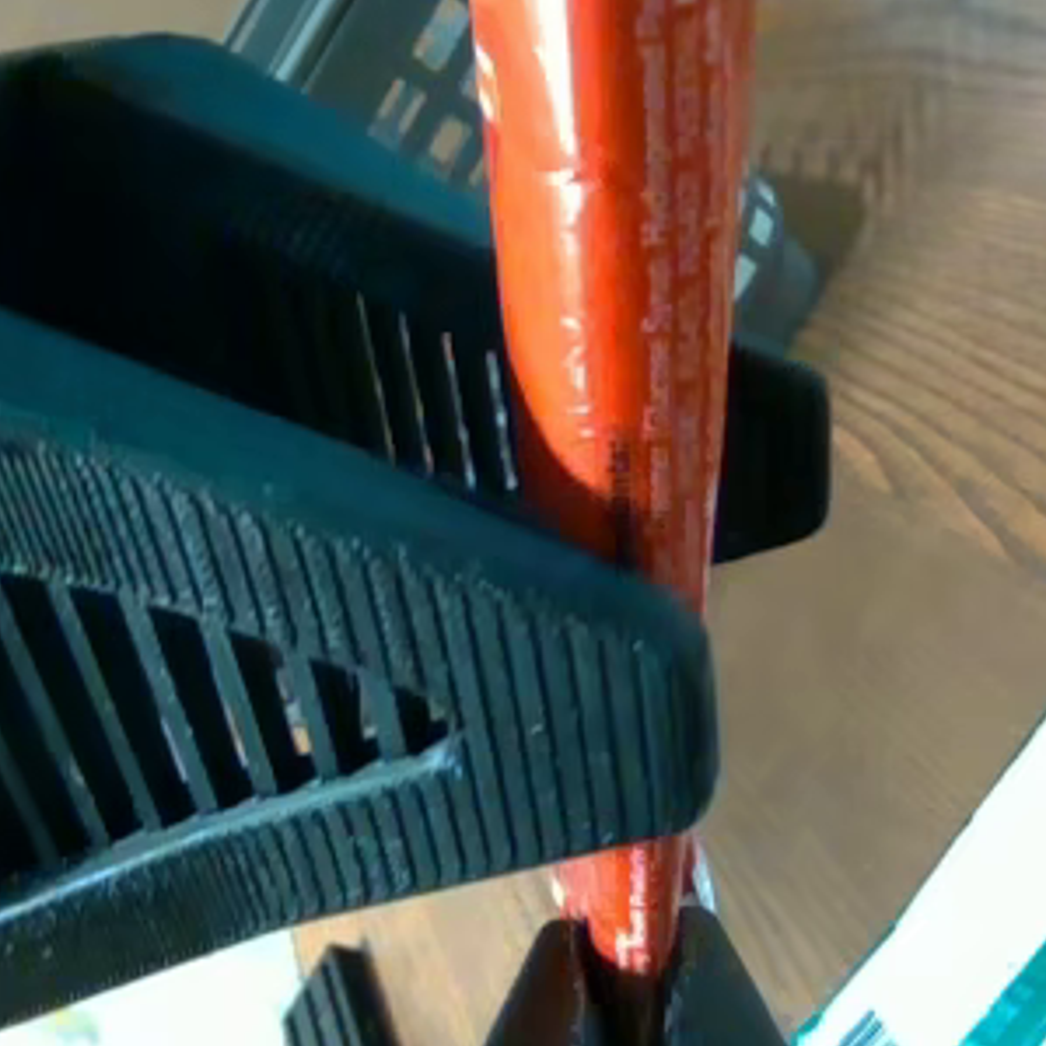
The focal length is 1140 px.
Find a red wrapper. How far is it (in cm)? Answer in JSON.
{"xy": [610, 43], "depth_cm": 5.1}
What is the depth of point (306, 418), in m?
0.11
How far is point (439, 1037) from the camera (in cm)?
58.4
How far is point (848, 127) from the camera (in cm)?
62.5
